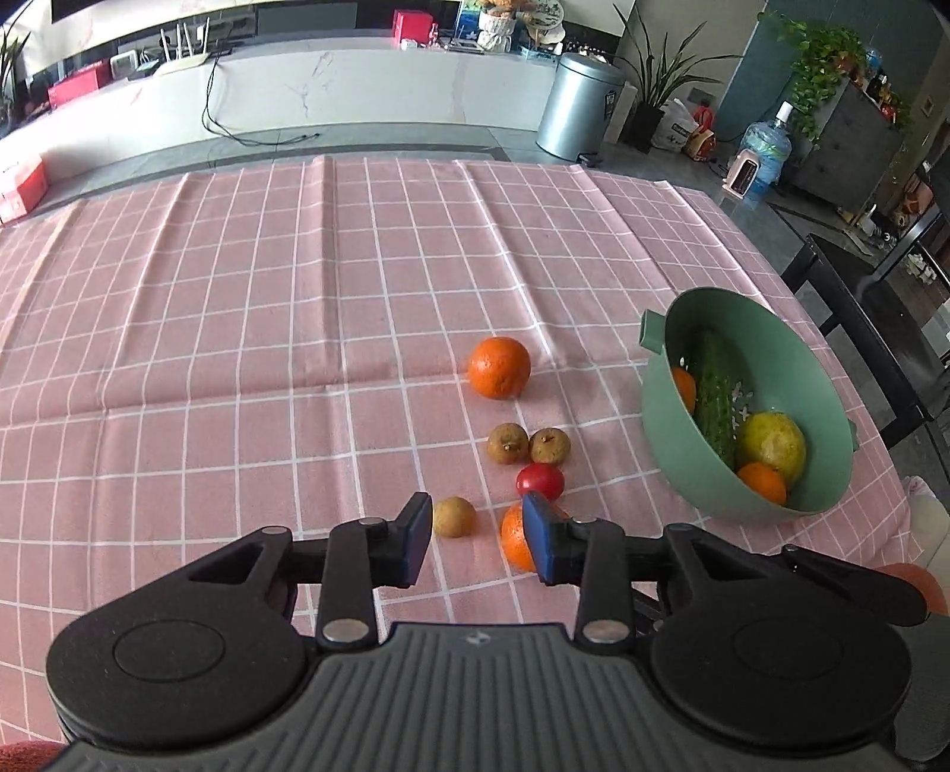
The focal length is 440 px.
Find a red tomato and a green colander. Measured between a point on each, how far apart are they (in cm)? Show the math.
Red tomato: at (542, 478), depth ≈ 26.1 cm
Green colander: at (773, 371), depth ≈ 33.8 cm
Difference across the image ≈ 24.1 cm
Depth difference = 33.8 - 26.1 = 7.7 cm
Straight-line distance = √(difference across the image² + depth difference²) = √(24.1² + 7.7²) = 25.3 cm
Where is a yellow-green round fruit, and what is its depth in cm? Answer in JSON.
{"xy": [770, 438], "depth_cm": 27.6}
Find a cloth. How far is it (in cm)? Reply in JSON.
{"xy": [232, 352], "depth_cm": 28.8}
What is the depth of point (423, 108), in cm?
138.8
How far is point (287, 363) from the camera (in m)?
0.29
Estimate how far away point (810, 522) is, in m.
0.30
